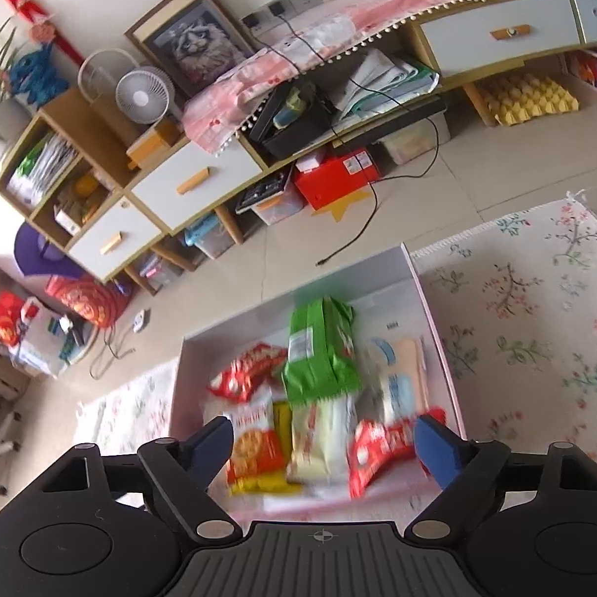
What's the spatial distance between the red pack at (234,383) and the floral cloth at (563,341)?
About 0.272 metres apart.

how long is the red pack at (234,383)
It comes to about 0.069 metres.

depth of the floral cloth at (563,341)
Estimated at 0.227 metres.

